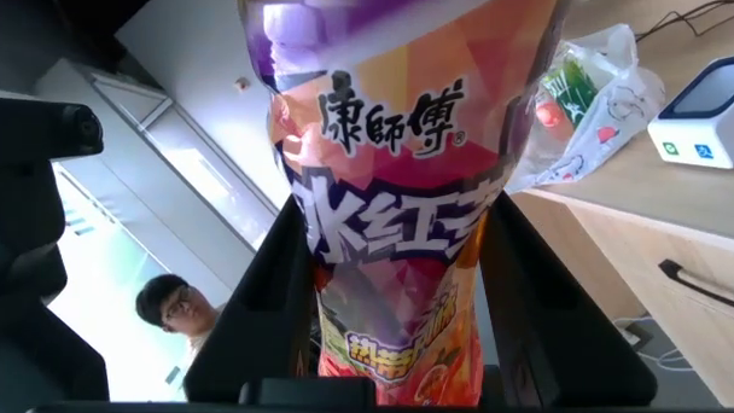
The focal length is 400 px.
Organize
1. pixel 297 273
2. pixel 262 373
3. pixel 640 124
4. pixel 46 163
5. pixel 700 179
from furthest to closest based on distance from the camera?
pixel 640 124
pixel 700 179
pixel 46 163
pixel 297 273
pixel 262 373

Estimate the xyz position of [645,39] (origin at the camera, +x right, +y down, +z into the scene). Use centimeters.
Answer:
(61.0, -36.7, 86.3)

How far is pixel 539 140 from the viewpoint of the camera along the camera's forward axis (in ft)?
2.68

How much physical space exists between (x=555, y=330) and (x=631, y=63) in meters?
0.69

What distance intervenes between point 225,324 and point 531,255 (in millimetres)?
68

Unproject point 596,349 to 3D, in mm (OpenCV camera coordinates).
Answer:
(41, 25, 69)

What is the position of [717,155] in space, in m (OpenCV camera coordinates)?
(0.351, -0.052, 0.393)

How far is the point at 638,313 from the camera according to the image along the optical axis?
1474 mm

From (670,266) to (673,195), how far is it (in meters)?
0.09

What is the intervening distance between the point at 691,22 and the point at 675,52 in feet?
0.35

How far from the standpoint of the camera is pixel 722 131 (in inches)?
15.03

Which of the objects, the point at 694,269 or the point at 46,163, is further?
the point at 694,269

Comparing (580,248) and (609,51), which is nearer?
(609,51)

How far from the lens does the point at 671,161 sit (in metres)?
0.46

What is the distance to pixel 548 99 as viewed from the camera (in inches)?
29.01

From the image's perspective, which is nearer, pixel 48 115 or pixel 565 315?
pixel 565 315

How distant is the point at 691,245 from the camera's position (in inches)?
15.35

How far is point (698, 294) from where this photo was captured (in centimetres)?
46.8

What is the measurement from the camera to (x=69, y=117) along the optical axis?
0.762 ft

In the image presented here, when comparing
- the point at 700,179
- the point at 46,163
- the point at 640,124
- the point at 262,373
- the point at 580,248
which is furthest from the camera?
the point at 580,248

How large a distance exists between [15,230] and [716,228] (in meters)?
0.51

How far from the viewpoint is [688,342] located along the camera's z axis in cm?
63.1

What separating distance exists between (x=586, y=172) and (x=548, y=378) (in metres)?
0.61
